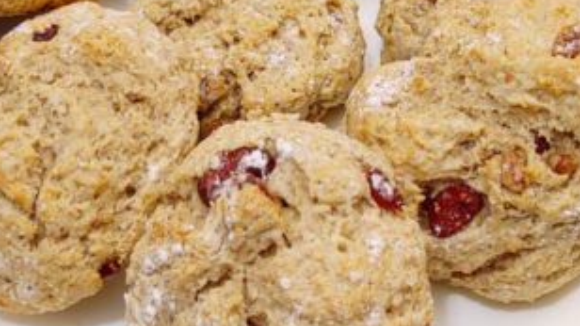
**how far away is the dried cranberry located at column 236, row 170 from the spot at pixel column 98, row 42**
Approximately 2.0 inches.

**How far is the mini soda bread located at column 281, row 281 from me, looking through this camera?**
15.7 inches or so.

**Estimate how far the spot at pixel column 187, row 65 lies from the spot at pixel column 234, row 100 in the physical scene.**
About 0.6 inches apart.

**What's the depth to the spot at pixel column 234, row 100?**
Roughly 17.9 inches from the viewpoint.

**What depth would a depth sensor at the camera report for the cranberry scone located at column 55, row 157?**
It's about 17.0 inches away.

**How far does the mini soda bread located at column 281, row 281 sit from the cranberry scone located at column 55, row 157?**
Estimated: 2.6 inches.

**Could you estimate how far the dried cranberry located at column 236, row 170 is from the camera?**
The camera is 16.1 inches from the dried cranberry located at column 236, row 170.

